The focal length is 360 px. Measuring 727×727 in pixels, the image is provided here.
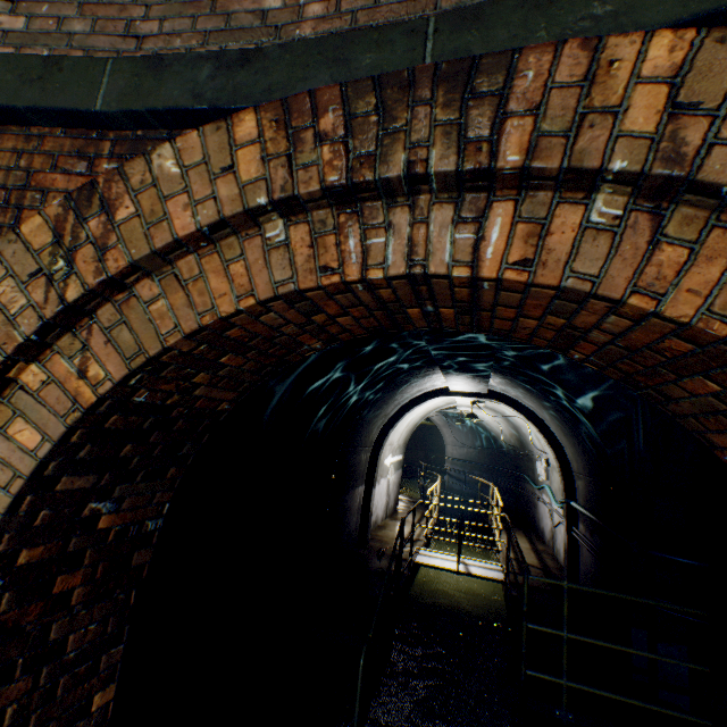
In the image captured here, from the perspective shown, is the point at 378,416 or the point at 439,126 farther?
the point at 378,416

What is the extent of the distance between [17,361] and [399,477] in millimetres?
12699

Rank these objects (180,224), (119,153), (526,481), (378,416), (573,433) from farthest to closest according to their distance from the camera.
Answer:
(526,481)
(378,416)
(573,433)
(119,153)
(180,224)

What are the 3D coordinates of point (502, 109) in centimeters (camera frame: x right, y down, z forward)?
(43, -78, 111)

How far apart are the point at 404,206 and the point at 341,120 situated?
0.37 meters

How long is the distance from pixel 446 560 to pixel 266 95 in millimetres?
8846

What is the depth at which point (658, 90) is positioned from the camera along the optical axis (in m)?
0.97

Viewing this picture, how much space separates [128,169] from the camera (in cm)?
142

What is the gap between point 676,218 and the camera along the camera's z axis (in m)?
1.01

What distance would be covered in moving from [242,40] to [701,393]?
2.35 m

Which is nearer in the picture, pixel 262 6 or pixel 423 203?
pixel 423 203

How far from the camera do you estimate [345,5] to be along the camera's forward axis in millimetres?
1560

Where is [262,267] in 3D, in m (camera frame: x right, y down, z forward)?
(-0.39, -0.38, 1.42)

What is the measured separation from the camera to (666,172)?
93 centimetres

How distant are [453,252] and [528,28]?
2.41 feet

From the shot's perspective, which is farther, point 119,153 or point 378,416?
point 378,416

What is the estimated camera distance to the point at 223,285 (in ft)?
4.74

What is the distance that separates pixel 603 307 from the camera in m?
1.13

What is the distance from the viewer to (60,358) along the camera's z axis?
57.9 inches

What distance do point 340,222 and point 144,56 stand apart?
1.19 meters

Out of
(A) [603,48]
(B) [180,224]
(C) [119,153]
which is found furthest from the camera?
(C) [119,153]

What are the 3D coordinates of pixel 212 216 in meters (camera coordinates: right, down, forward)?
(-0.56, -0.54, 1.35)

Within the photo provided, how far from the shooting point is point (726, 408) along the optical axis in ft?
3.97
